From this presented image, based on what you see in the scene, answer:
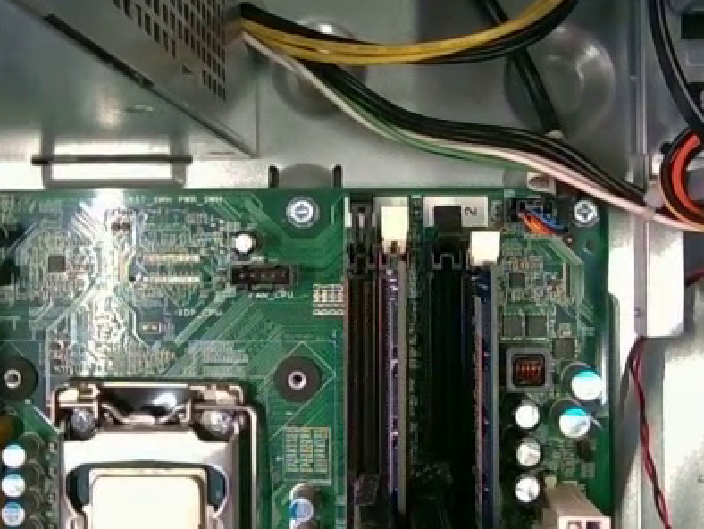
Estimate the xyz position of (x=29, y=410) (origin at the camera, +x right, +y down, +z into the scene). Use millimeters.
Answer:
(-85, 38, 188)

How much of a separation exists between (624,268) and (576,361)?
30 mm

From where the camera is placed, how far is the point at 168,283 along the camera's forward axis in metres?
0.18

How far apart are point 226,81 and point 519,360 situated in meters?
0.10

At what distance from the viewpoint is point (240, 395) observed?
0.604 feet

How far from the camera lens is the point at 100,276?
0.610 feet

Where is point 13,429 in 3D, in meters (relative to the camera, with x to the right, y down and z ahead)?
(-0.089, 0.043, 0.187)

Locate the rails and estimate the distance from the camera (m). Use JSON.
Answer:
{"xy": [368, 381], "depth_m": 0.175}

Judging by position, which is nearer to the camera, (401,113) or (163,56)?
(163,56)

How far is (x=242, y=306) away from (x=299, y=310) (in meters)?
0.01

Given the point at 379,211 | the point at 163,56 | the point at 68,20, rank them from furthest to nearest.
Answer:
the point at 379,211, the point at 163,56, the point at 68,20

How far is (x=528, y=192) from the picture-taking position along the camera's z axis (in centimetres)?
18.0

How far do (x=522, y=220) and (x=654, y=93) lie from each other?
5.0 centimetres

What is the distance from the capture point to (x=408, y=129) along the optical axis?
177 mm

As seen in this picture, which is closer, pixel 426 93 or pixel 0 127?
pixel 0 127

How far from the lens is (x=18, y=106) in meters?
0.12

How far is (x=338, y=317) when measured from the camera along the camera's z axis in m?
0.18

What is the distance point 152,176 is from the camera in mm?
188
